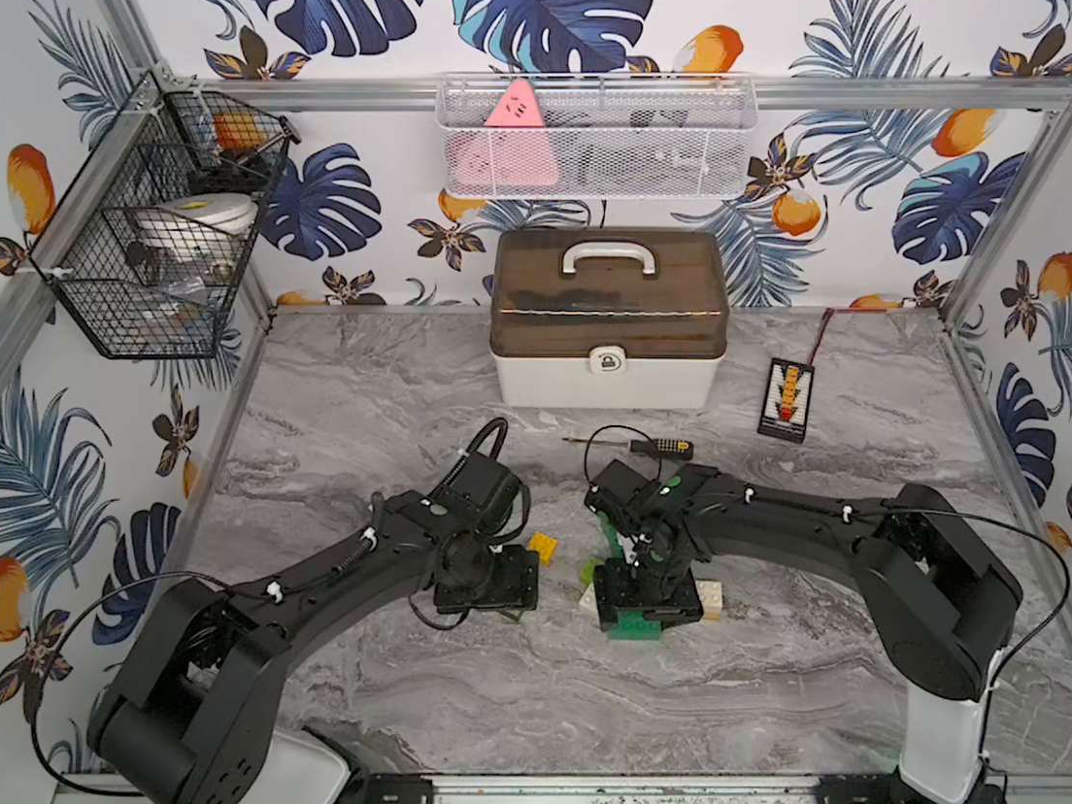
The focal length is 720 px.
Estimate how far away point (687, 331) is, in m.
1.001
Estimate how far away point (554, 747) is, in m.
0.812
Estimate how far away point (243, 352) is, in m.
1.229
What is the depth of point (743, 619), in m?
0.902
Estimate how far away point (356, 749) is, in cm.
81.5
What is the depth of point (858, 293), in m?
1.250
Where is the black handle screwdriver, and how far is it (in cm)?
(673, 449), 102.5 cm
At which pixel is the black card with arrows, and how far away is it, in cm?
(785, 412), 107.6 cm
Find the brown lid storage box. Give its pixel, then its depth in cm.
(584, 318), 95.3 cm
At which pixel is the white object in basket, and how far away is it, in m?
(195, 219), 0.810 m
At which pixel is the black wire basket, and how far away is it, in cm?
(150, 239), 82.0 cm
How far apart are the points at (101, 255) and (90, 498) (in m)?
0.281
